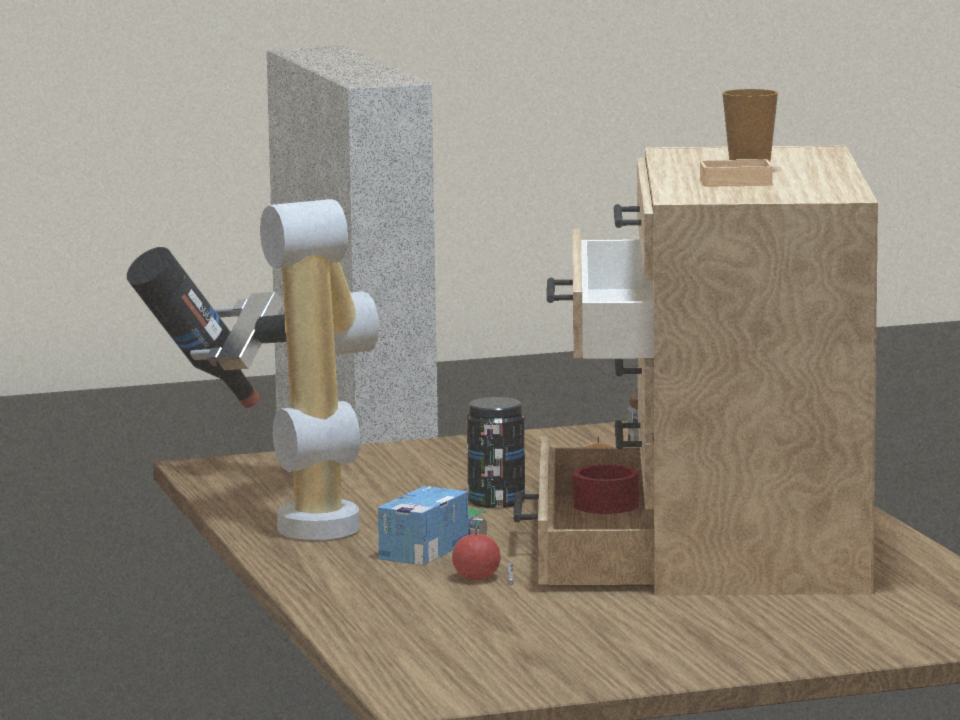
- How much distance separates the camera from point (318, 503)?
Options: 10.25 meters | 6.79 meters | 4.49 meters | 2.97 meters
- 4.49 meters
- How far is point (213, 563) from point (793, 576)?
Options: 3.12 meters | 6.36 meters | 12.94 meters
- 3.12 meters
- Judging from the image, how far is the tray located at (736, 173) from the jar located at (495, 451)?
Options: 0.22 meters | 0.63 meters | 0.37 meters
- 0.63 meters
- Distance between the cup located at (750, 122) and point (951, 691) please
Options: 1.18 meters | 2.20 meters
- 2.20 meters
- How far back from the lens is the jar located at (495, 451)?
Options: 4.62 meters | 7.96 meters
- 4.62 meters
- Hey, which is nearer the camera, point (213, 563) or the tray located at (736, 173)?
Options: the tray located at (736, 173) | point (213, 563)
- the tray located at (736, 173)
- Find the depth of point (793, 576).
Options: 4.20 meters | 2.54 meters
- 4.20 meters
